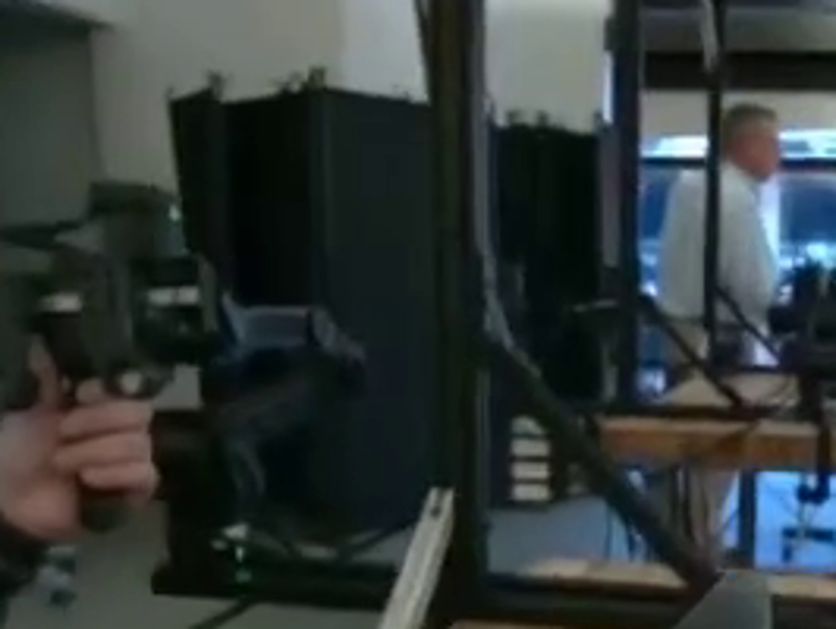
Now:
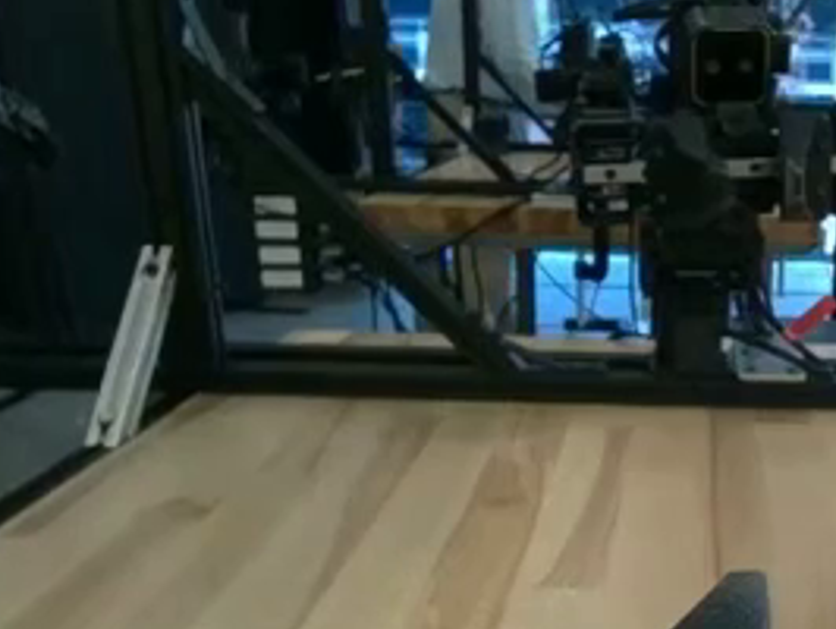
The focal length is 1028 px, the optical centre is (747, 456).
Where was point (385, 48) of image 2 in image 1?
[637, 289]
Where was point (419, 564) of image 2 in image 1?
out of view
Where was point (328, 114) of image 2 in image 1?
[581, 340]
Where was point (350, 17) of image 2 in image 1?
[607, 258]
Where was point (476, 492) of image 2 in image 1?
out of view
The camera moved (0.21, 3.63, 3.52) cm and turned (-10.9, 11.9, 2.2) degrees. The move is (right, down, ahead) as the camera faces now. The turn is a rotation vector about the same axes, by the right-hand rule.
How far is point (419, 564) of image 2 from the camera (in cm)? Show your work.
In image 1: out of view, so can't triangulate
Depth ~ 50.9 cm
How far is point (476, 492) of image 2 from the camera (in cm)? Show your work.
In image 1: out of view, so can't triangulate
Depth ~ 59.7 cm
